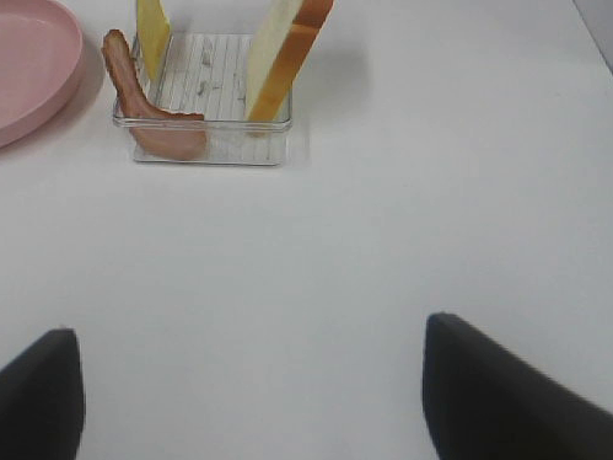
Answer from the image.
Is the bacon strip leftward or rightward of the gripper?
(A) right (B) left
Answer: (B)
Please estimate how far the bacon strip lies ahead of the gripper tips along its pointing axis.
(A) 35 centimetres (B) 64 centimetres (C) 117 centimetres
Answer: (A)
